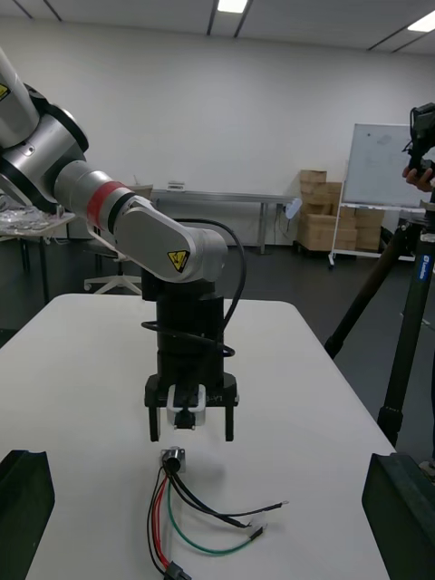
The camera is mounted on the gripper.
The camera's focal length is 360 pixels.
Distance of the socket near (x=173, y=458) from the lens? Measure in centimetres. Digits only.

47

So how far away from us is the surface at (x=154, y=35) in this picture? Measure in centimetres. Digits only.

464

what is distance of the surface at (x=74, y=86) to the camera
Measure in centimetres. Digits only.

477

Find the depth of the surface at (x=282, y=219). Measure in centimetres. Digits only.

547

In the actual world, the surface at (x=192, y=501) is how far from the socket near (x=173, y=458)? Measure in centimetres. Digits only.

6

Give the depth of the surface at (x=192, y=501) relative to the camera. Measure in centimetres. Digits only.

43

